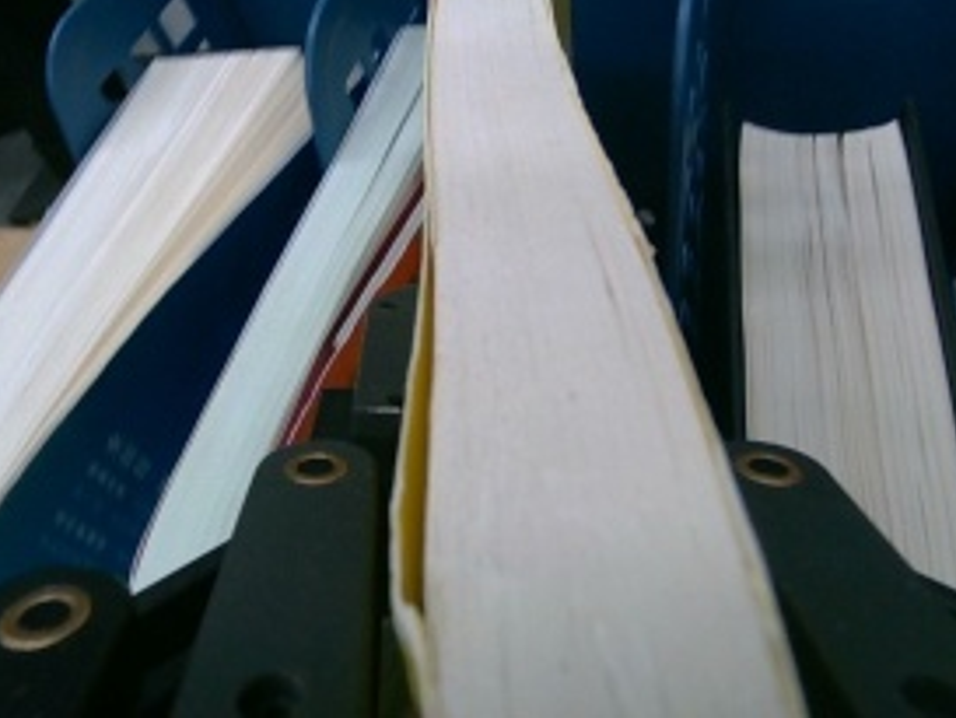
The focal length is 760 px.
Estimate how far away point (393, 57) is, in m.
0.209
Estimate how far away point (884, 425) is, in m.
0.149
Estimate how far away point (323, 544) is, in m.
0.065
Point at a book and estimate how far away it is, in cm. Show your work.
Position in the image: (849, 404)
Opposite edges: (745, 381), (941, 347)
Apparent size = sqrt((941 - 745)^2 + (381 - 347)^2) = 199 px
Real size: about 4.0 cm
Depth = focal length * real size / apparent size = 760 * 4.0 / 199 = 15.3 cm
